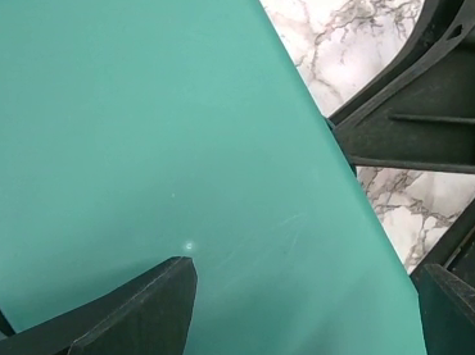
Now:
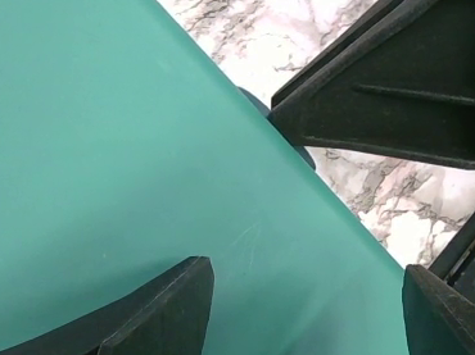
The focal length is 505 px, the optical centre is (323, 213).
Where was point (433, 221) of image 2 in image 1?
[424, 216]
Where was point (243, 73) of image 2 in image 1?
hidden
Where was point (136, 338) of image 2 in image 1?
on the gripper
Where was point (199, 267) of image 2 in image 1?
on the gripper
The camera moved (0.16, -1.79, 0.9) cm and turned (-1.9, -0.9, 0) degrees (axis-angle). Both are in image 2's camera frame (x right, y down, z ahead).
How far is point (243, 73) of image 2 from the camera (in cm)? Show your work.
Same point in image 1: hidden, so can't triangulate
Estimated depth ≈ 34.6 cm
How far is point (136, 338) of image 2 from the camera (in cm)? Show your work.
Same point in image 1: it moves with the camera, so can't triangulate
Estimated depth ≈ 9.4 cm
